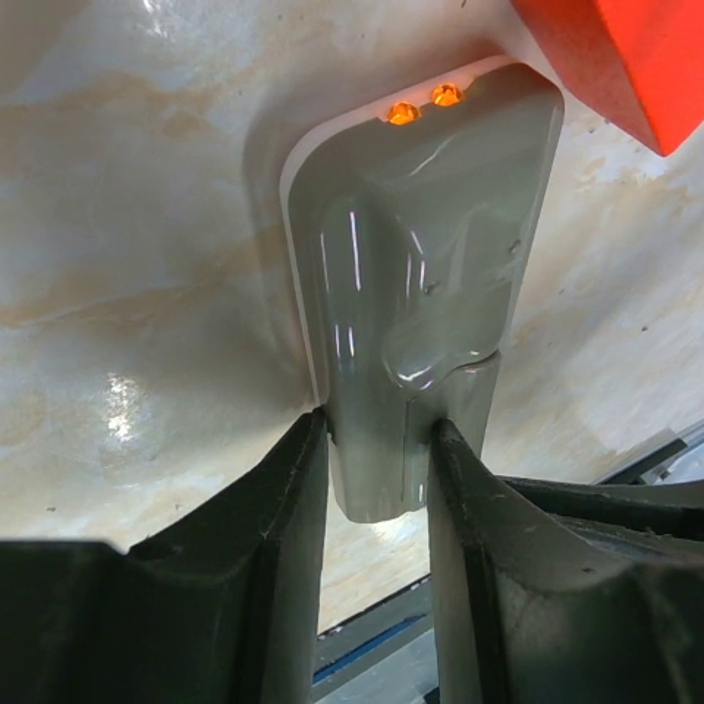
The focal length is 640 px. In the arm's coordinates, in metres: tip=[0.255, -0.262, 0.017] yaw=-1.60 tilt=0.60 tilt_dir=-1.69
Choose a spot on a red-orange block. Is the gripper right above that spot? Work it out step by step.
Red-orange block: pixel (649, 57)
Going straight down, the gripper lands at: (372, 434)
Error right in the picture ≈ 0.037 m
Error up in the picture ≈ 0.086 m
Picture right, in the arm's axes = (cos(yaw), sin(yaw)) = (cos(-1.60), sin(-1.60)) = (-0.029, -1.000)
Picture up, in the arm's axes = (-sin(yaw), cos(yaw)) = (1.000, -0.029)
Move = error right · picture right + error up · picture up = 0.037 · (-0.029, -1.000) + 0.086 · (1.000, -0.029) = (0.085, -0.039) m
New position = tip + move = (0.255, -0.262) + (0.085, -0.039) = (0.340, -0.301) m
Distance to move = √(0.085² + (-0.039)²) = 0.094 m
Lined up (within 0.02 m)? 0.094 ≥ 0.02, so no
